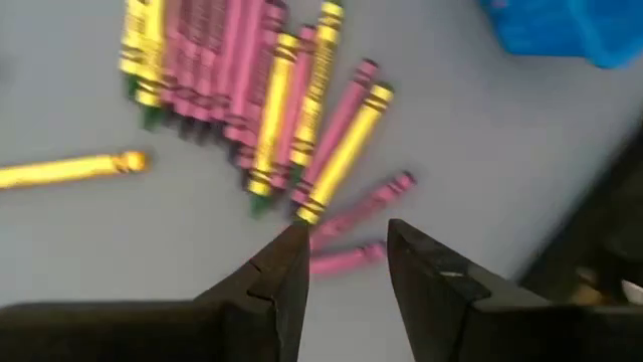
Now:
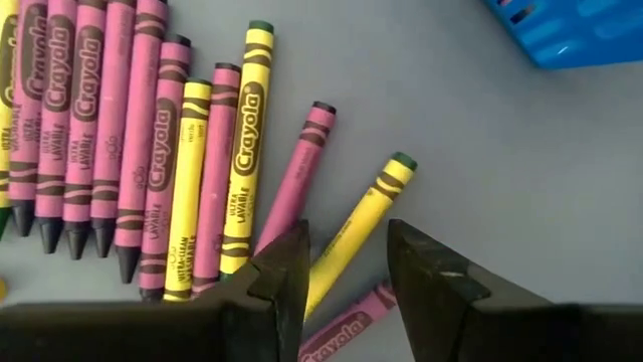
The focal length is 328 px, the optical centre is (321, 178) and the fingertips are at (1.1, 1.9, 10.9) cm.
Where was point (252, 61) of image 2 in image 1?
[327, 25]
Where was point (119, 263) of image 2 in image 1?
[225, 150]
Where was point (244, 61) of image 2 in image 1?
[322, 25]
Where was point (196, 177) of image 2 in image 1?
[284, 98]
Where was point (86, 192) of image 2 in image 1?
[209, 101]
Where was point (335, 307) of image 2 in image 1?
[359, 194]
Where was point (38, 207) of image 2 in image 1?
[178, 108]
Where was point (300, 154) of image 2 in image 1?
[353, 91]
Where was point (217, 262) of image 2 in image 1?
[291, 155]
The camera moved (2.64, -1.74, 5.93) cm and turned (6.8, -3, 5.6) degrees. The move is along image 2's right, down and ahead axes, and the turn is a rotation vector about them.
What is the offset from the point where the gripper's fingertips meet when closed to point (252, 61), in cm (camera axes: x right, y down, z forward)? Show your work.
Same point in image 1: (327, 25)
Lens distortion: small
Without the rotation = (327, 25) rotated by (-6.8, 3, -5.6) degrees = (331, 69)
Parallax in x = 331 - 252 = 79 px
Pixels from centre = 331 - 321 = 10 px
Depth = (focal length · move right - pixels from centre · move ahead) / parallax = (328 · 2.64 - 10 · 5.93) / 79 = (865.92 - 59.3) / 79 = 806.62 / 79 = 10.2 cm
Right of the camera = (x - centre x) · depth / focal length = (252 - 321) · 10.2 / 328 = -2.1 cm
Down from the camera = (y - centre y) · depth / focal length = (61 - 178) · 10.2 / 328 = -3.6 cm
From the fingertips = (right, down, depth) - fingertips = (-2.1, -3.6, 10.2) - (1.1, 1.9, 10.9) = (-3.2, -5.5, -0.7) cm
Is that point where the fingertips would close? no
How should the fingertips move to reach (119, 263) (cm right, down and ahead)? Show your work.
Same point in image 1: (225, 150)
Lens distortion: small
Without the rotation = (225, 150) rotated by (-6.8, 3, -5.6) degrees = (243, 198)
Parallax in x = 243 - 119 = 124 px
Pixels from centre = 243 - 321 = -78 px
Depth = (focal length · move right - pixels from centre · move ahead) / parallax = (328 · 2.64 - (-78) · 5.93) / 124 = (865.92 - (-462.54)) / 124 = 1328.46 / 124 = 10.7 cm
Right of the camera = (x - centre x) · depth / focal length = (119 - 321) · 10.7 / 328 = -6.6 cm
Down from the camera = (y - centre y) · depth / focal length = (263 - 178) · 10.7 / 328 = 2.8 cm
From the fingertips = (right, down, depth) - fingertips = (-6.6, 2.8, 10.7) - (1.1, 1.9, 10.9) = (-7.7, 0.9, -0.2) cm
Is that point where the fingertips would close? no
